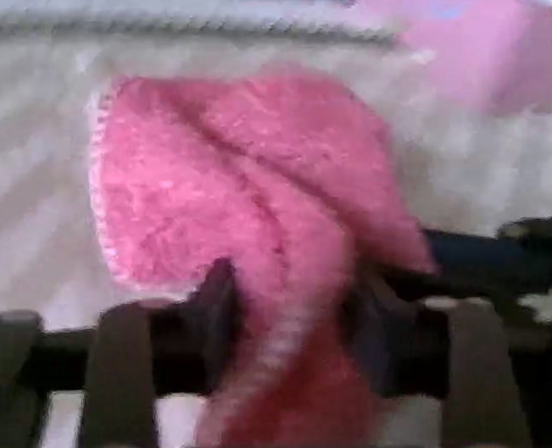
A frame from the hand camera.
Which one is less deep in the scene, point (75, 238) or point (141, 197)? Point (141, 197).
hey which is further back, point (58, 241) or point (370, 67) Point (370, 67).
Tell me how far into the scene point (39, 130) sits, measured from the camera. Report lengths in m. About 0.215 metres.
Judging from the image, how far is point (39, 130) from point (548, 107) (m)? About 0.281 metres.
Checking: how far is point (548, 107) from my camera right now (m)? About 0.345 metres.
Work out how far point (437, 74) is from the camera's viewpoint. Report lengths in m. About 0.324 metres.
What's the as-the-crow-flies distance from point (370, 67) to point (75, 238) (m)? About 0.189 metres.
